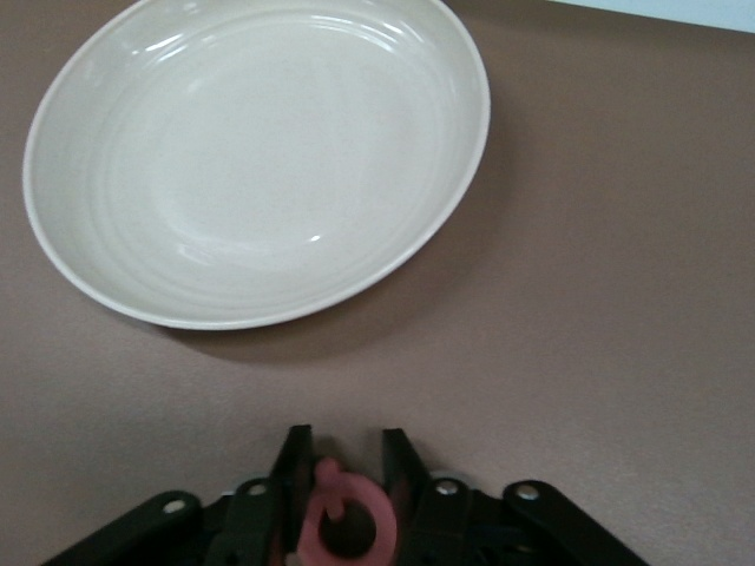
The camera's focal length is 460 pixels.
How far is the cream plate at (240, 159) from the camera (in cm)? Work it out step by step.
Actual size ≈ 18.9 cm
Edges: (25, 164), (477, 164)
Apparent size = 477 − 25 = 452 px
Depth = focal length × actual size ÷ apparent size = 460 × 18.9 ÷ 452 = 19.2 cm
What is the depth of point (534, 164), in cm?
20.1
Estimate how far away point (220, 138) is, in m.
0.217
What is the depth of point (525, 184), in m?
0.197
